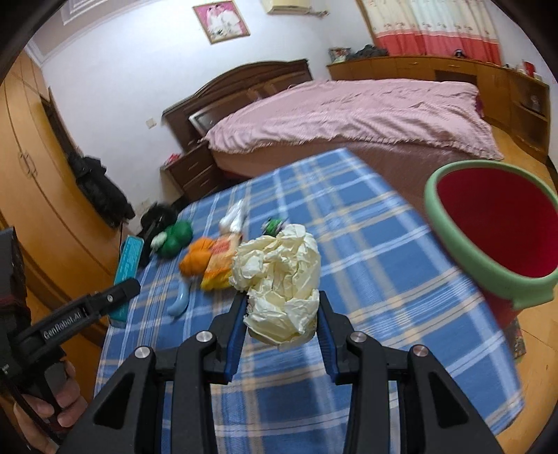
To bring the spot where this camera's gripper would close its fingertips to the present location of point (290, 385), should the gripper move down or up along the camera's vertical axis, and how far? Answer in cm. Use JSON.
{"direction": "down", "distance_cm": 8.7}

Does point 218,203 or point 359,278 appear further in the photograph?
point 218,203

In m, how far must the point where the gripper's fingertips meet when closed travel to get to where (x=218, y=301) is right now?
0.15

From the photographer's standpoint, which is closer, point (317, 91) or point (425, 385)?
point (425, 385)

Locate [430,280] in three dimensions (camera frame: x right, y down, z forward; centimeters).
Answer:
(14.8, 3.6, 17.0)

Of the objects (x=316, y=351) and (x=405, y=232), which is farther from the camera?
(x=405, y=232)

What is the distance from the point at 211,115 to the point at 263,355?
2.21 meters

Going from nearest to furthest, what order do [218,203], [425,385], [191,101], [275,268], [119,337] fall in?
[425,385]
[275,268]
[119,337]
[218,203]
[191,101]

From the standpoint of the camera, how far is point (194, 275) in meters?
0.28

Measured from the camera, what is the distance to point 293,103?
1.60 m

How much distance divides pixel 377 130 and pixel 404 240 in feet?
2.10

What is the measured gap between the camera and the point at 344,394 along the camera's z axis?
135 millimetres

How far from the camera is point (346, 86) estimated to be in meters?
1.60

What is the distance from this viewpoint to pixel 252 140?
1.21 m

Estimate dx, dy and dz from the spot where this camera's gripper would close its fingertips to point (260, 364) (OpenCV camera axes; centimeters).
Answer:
(-1.9, 7.9, 5.1)

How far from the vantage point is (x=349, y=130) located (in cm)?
74.1

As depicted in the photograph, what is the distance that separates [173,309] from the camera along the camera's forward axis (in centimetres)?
25.6

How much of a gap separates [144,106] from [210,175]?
1018 millimetres

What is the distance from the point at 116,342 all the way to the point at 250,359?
0.28 metres

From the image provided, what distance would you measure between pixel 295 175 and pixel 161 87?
2079 mm

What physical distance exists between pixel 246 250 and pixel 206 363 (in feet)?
0.23

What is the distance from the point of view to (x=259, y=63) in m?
1.86

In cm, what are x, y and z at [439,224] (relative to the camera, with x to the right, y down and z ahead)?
(17.1, -2.0, 18.2)

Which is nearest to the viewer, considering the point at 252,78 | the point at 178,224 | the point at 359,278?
the point at 359,278

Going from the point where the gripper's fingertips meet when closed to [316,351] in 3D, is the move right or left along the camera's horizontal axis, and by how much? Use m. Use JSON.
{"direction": "right", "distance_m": 0.031}

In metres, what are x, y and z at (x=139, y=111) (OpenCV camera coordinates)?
(-1.323, -1.236, 1.409)

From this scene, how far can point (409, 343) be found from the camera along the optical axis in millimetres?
141
